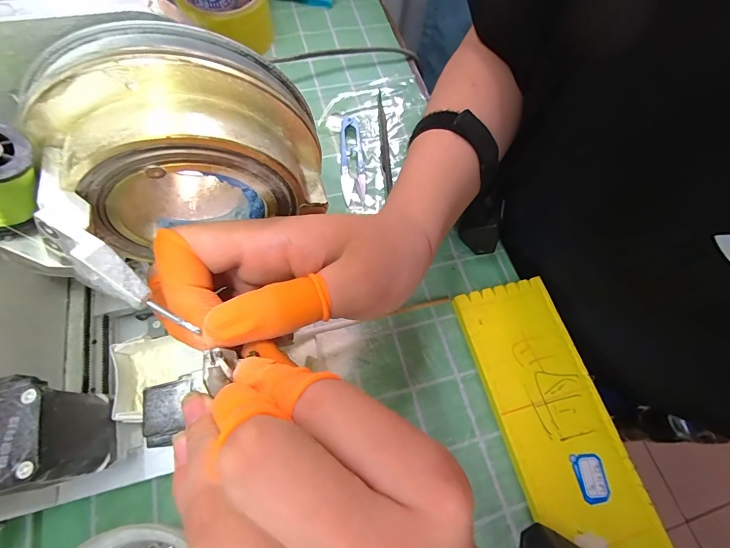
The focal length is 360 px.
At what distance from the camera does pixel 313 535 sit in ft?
0.272

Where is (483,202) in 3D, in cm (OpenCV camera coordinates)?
(9.6, -5.8, 29.0)

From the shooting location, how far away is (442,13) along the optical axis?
60.2 centimetres

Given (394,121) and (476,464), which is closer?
(476,464)

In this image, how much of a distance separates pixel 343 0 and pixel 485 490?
568 millimetres

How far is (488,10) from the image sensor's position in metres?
0.284

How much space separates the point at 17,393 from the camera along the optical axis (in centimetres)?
16.4

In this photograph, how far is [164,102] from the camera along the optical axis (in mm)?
132

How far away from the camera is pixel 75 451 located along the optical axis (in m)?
0.178

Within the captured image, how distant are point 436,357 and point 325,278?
0.168 m

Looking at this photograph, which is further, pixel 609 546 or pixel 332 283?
pixel 609 546

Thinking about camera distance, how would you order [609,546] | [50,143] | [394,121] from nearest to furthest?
1. [50,143]
2. [609,546]
3. [394,121]

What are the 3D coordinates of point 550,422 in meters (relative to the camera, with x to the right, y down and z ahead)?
(0.137, 0.110, 0.265)

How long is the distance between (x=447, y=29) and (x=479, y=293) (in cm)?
53.7

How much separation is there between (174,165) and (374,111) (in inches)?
11.99

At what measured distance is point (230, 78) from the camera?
13.0 centimetres

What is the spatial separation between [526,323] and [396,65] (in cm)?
33.3

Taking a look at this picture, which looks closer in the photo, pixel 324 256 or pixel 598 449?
pixel 324 256

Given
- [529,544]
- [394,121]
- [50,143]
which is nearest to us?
[50,143]

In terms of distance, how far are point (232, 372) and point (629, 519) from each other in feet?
0.933

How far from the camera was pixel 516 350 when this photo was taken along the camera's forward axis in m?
0.287

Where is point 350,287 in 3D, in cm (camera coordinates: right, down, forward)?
(-0.6, 0.6, 15.5)

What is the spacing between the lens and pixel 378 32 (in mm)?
455
